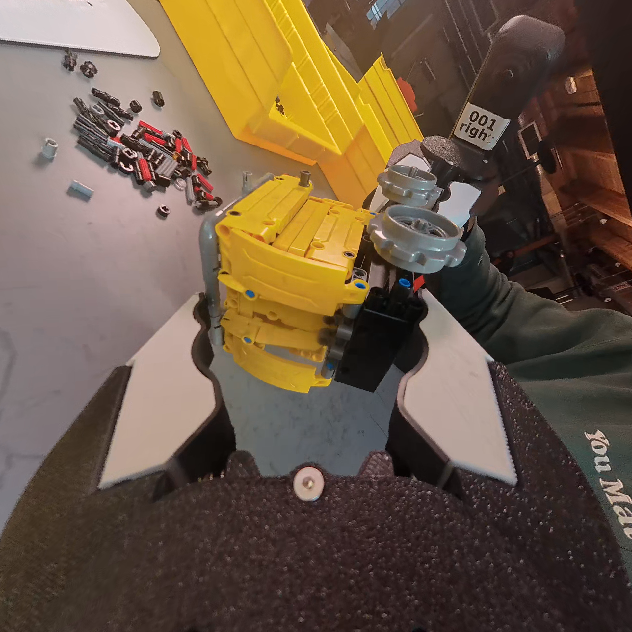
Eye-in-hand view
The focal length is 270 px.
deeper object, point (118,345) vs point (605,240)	Point (605,240).
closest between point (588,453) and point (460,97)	Point (588,453).
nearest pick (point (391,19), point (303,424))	Point (303,424).
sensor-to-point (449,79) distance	405 cm.
